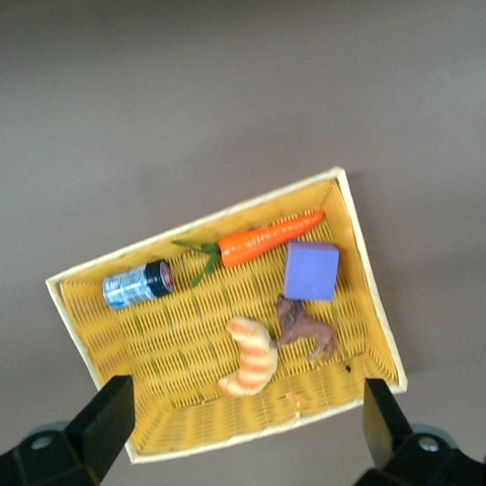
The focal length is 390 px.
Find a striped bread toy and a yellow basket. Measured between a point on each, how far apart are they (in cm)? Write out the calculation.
Striped bread toy: at (259, 358), depth ≈ 51.6 cm
Yellow basket: at (171, 341), depth ≈ 55.3 cm
Difference in the image plane ≈ 12.7 cm
Depth difference = 55.3 - 51.6 = 3.7 cm
Distance = sqrt(difference in the image plane^2 + depth difference^2) = sqrt(12.7^2 + 3.7^2) = 13.2 cm
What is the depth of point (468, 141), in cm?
49.8
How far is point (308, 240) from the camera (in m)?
0.52
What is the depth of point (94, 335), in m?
0.52
